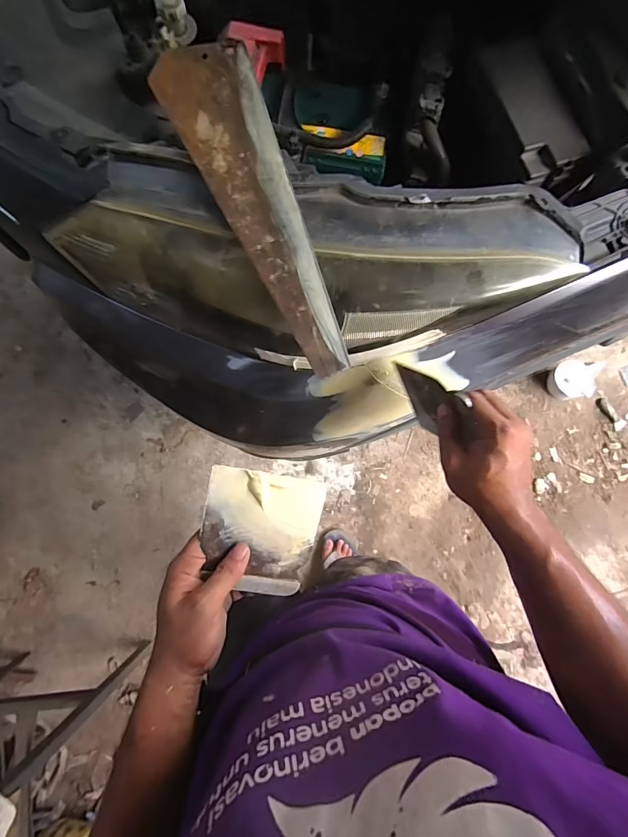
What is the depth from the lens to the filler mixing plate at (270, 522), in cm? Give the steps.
Edges: (269, 472), (249, 593)
Real span across the view ≈ 12.3 cm
Span in the image = √((269 − 249)² + (593 − 472)²) = 123 px
Focal length ≈ 400 px
Distance from the camera = focal length × real span ÷ span in the image = 400 × 12.3 ÷ 123 = 40.0 cm
